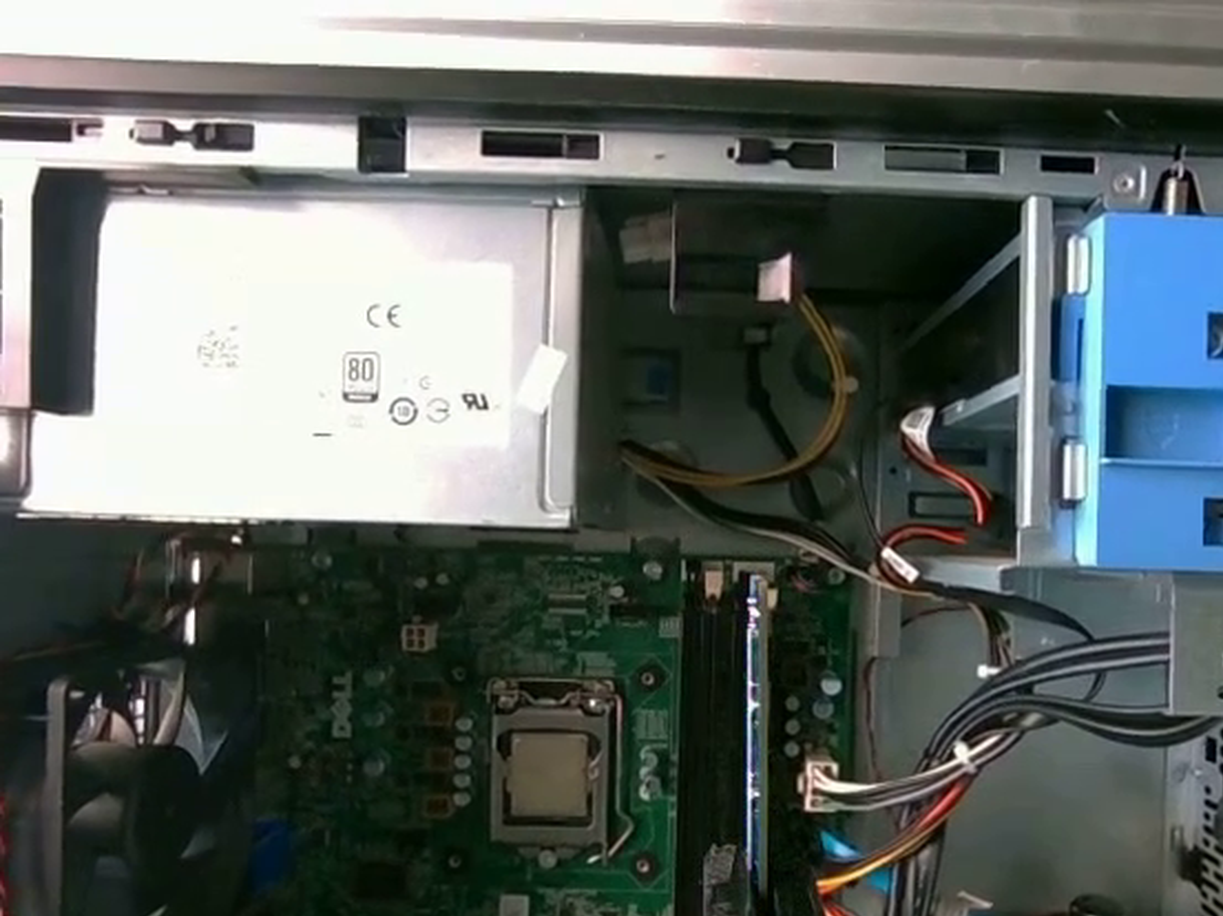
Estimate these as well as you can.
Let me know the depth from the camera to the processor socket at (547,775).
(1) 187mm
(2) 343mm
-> (2)
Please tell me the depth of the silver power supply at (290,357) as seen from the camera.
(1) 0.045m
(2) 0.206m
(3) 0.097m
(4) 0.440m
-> (2)
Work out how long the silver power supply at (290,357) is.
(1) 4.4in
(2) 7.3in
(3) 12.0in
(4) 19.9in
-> (1)
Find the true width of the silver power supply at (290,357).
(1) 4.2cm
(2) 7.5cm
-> (2)
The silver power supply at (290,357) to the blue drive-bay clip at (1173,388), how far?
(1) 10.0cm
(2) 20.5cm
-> (2)
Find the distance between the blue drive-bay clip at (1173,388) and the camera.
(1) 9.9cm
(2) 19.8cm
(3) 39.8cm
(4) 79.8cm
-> (2)
